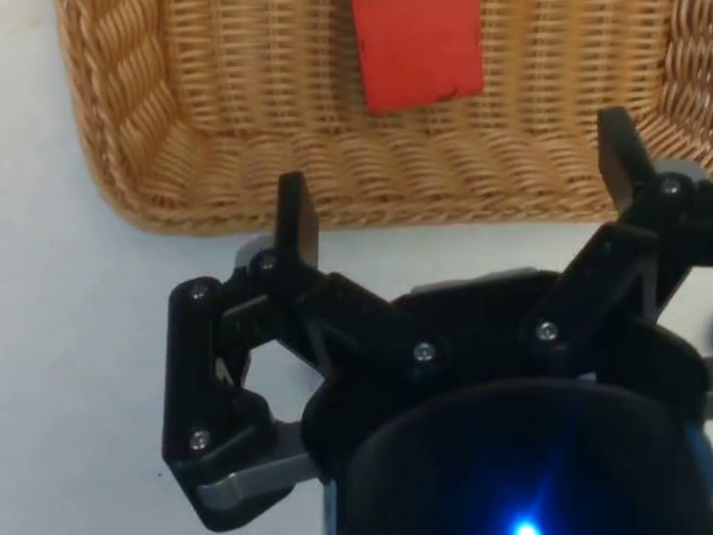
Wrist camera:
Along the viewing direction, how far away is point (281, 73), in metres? approx. 0.396 m
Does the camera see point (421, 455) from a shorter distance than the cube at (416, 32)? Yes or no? yes
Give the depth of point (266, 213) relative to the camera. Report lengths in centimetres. approx. 36.7 cm
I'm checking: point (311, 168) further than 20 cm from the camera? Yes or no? yes
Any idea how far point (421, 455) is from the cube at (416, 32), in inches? approx. 10.0 in
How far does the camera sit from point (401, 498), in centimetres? approx. 11.3 cm
